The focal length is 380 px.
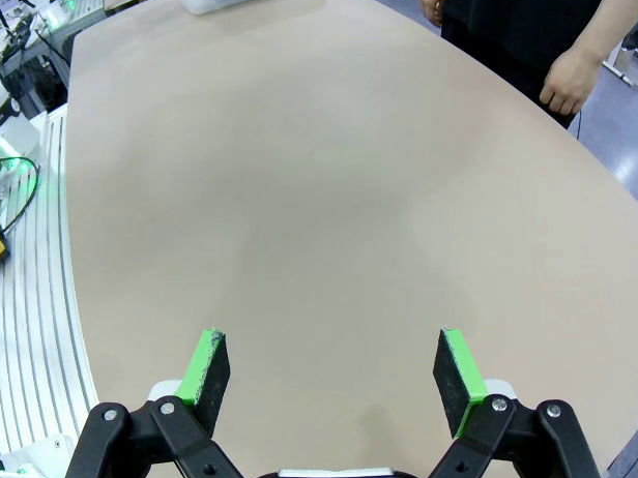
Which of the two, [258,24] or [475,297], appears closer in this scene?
[475,297]

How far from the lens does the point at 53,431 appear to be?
366 millimetres

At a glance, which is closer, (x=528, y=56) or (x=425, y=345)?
(x=425, y=345)

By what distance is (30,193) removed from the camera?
61.5 cm

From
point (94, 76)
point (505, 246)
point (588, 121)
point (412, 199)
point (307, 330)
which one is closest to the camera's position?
point (307, 330)

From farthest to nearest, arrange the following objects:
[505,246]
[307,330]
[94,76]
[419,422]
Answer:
1. [94,76]
2. [505,246]
3. [307,330]
4. [419,422]

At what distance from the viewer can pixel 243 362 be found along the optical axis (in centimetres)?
27.6

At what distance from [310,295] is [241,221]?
0.102 meters

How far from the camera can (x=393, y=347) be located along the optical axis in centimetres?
27.6

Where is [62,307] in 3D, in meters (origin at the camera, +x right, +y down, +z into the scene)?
(-0.390, 0.102, 0.471)

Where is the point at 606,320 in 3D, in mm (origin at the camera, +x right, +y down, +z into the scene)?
(265, 72, 268)

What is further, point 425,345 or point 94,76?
point 94,76

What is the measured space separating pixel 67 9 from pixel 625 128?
3.242 metres

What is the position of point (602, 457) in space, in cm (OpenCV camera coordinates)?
(23.2, 17.6, 20.2)

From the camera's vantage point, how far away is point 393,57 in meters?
0.497

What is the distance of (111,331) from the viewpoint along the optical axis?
0.294 m

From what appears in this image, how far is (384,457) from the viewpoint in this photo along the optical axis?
230 mm

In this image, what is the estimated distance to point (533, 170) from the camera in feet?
1.205

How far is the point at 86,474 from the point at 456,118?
0.462m

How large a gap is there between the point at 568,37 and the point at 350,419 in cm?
72.3

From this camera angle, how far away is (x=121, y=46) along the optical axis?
61.7 centimetres

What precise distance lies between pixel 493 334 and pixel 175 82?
52.5cm

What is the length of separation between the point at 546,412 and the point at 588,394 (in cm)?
23.9
